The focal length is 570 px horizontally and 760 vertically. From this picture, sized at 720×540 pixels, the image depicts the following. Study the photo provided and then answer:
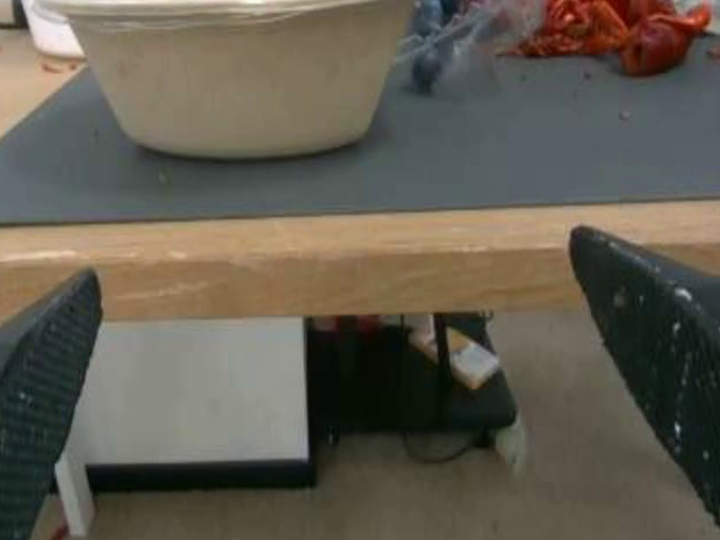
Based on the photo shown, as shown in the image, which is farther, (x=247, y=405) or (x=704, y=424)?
(x=247, y=405)

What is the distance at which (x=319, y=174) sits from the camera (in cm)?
26.8

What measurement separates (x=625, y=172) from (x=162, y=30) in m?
0.210

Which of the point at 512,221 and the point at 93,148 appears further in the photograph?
the point at 93,148

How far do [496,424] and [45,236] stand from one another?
3.585 ft

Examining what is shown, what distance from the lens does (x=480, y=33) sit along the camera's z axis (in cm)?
33.5

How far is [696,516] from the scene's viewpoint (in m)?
1.160

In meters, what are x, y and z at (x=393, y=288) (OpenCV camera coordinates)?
(0.012, 0.005, 0.223)

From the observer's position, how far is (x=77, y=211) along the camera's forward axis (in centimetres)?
23.9

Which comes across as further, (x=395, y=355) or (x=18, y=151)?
(x=395, y=355)

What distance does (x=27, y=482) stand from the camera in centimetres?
8.2

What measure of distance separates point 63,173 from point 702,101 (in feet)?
1.151

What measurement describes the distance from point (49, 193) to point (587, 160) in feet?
0.840

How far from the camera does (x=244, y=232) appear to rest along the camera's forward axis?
0.227m

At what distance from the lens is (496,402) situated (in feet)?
4.066

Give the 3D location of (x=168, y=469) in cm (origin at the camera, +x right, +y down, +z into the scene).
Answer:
(-38.8, 30.4, 112.5)

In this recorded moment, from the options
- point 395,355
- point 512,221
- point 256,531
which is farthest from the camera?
point 395,355

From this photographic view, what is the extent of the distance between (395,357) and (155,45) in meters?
1.133

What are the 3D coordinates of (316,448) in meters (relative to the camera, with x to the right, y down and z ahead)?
(-0.097, 0.286, 1.229)

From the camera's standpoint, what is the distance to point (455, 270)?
222mm

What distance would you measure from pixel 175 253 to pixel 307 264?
0.052 meters

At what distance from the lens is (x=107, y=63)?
0.249 m

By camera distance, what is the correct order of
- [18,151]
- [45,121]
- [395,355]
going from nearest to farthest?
[18,151] → [45,121] → [395,355]
